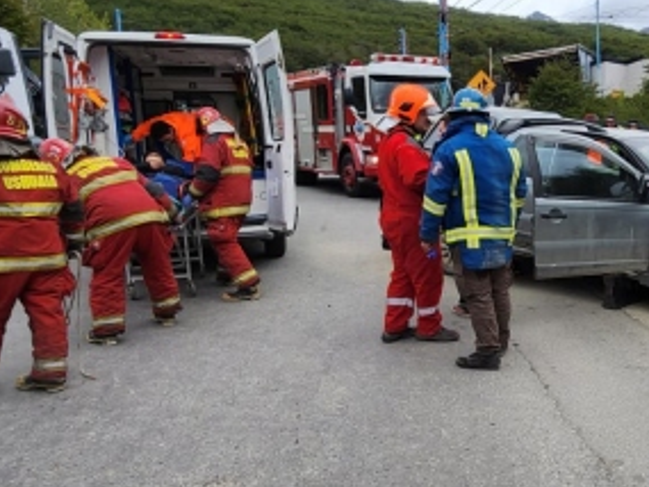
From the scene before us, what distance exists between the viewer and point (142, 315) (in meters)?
6.65

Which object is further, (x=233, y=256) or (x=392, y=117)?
(x=233, y=256)

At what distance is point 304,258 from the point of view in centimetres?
895

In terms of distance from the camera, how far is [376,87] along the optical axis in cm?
1463

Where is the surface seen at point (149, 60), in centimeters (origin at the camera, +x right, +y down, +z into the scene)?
(-196, -216, 983)

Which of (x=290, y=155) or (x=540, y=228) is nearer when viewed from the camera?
(x=540, y=228)

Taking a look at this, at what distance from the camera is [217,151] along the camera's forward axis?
22.8ft

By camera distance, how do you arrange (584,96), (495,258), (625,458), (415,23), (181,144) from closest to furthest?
(625,458) → (495,258) → (181,144) → (584,96) → (415,23)

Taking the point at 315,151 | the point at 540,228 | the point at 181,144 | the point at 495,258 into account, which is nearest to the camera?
the point at 495,258

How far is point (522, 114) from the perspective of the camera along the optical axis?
7.93 meters

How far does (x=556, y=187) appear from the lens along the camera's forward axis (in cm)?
634

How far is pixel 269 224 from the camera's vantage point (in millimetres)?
8191

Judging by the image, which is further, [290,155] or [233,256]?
[290,155]

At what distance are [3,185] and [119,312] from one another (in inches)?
56.6

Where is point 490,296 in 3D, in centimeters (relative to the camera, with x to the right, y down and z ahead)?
(107, 35, 482)

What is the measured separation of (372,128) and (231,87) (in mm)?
3553

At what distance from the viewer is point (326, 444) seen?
372cm

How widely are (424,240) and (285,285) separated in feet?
9.17

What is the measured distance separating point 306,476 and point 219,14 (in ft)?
228

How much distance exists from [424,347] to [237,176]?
262 centimetres

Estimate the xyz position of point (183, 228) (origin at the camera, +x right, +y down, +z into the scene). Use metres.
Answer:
(-1.19, -0.13, 7.33)

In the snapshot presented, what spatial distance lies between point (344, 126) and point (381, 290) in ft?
30.0

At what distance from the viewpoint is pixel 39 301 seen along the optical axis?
4832mm
